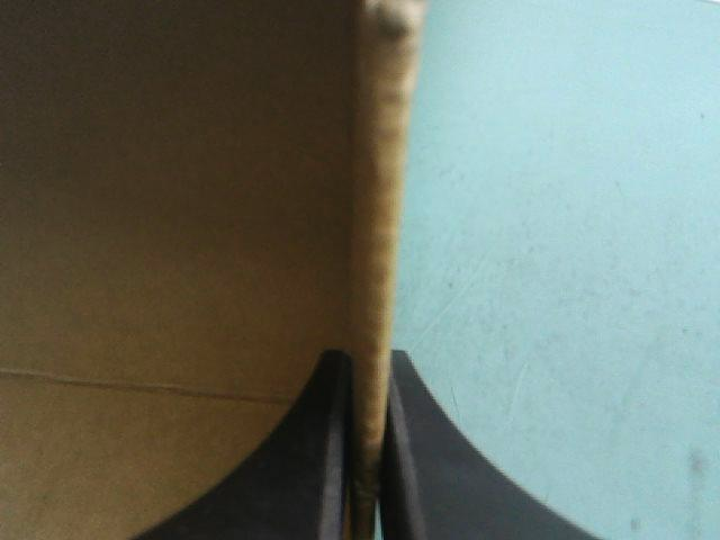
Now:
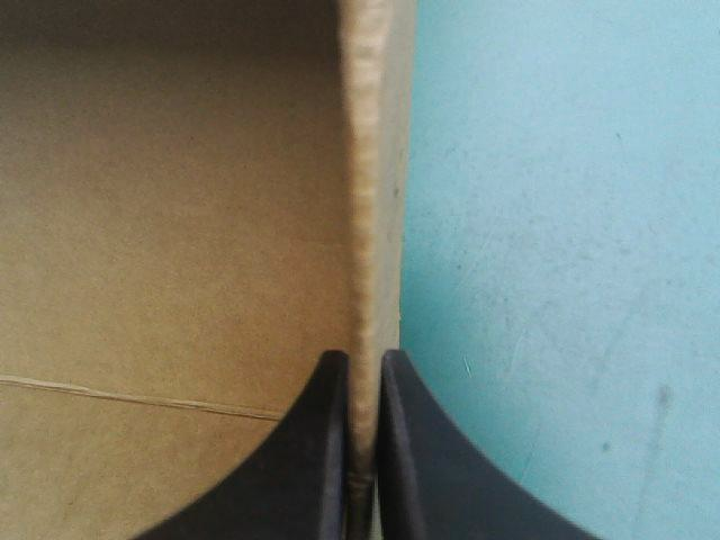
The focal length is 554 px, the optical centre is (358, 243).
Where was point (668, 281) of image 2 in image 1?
[684, 330]
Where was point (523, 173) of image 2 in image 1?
[522, 203]
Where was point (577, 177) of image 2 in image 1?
[579, 214]
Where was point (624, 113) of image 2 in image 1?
[622, 165]
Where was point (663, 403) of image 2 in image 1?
[694, 468]
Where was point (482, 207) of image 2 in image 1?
[477, 228]
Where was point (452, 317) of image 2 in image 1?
[439, 340]
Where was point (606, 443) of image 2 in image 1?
[634, 520]
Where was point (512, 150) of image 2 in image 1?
[509, 180]
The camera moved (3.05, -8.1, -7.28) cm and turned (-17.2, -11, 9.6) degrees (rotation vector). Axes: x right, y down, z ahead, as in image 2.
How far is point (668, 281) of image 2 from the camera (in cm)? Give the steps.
In image 1: (684, 330)
Lens distortion: small
Without the rotation = (684, 330) rotated by (17.2, 11, -9.6) degrees = (851, 88)
Disparity in y = 88 - 281 = -193 px
Pixels from centre = 88 - 243 = -155 px
Depth = (focal length · move down - pixels from centre · move ahead) / disparity = (554 · (-8.1) - (-155) · (-7.28)) / (-193) = (-4487.4 - 1128.4) / (-193) = -5615.8 / (-193) = 29.1 cm
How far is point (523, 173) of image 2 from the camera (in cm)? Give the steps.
In image 1: (522, 203)
Lens distortion: small
Without the rotation = (522, 203) rotated by (17.2, 11, -9.6) degrees = (640, -27)
Disparity in y = -27 - 173 = -200 px
Pixels from centre = -27 - 243 = -270 px
Depth = (focal length · move down - pixels from centre · move ahead) / disparity = (554 · (-8.1) - (-270) · (-7.28)) / (-200) = (-4487.4 - 1965.6) / (-200) = -6453 / (-200) = 32.3 cm
